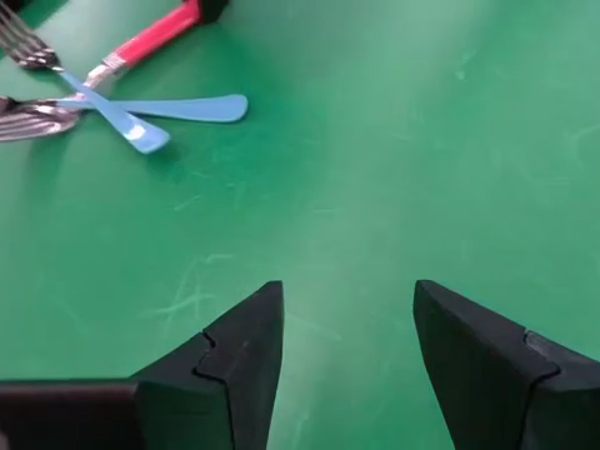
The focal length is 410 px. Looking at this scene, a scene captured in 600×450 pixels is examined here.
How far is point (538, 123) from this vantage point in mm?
222

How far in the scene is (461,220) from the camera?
0.644 ft

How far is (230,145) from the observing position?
228mm

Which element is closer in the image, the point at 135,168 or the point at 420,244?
the point at 420,244

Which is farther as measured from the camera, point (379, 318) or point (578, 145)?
point (578, 145)

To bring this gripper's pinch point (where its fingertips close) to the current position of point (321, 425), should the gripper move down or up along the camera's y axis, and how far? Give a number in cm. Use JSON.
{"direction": "down", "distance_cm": 5.9}

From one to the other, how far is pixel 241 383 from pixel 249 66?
231 mm

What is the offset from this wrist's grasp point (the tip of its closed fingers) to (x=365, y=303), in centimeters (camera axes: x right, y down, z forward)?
(1.6, 1.5, 7.1)

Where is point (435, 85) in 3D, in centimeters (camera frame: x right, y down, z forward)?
(8.2, -8.4, 24.1)

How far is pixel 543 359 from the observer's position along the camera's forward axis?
0.062m

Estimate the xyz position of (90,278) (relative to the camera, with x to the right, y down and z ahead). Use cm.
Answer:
(-10.0, 2.5, 19.5)

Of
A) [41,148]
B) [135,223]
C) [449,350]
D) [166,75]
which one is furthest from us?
[166,75]

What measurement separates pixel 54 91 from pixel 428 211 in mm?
237

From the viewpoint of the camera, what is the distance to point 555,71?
0.240 metres

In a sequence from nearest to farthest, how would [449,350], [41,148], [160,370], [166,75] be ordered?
[160,370], [449,350], [41,148], [166,75]

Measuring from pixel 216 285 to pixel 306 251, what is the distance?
0.045 m

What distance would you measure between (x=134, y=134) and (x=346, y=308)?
0.477 feet

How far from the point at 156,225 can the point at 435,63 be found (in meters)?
0.191

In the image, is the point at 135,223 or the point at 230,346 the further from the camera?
the point at 135,223

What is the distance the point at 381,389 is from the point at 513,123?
163mm

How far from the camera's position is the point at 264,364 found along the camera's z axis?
8.1 centimetres

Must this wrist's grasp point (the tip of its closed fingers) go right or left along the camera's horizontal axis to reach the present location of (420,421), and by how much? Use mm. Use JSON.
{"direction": "right", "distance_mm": 34}

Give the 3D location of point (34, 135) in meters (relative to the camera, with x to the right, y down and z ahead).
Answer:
(-0.153, -0.051, 0.237)

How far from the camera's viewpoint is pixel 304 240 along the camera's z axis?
0.647 ft

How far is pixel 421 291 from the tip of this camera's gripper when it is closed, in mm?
20

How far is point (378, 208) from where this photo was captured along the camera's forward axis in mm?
203

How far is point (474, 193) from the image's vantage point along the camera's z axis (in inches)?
8.00
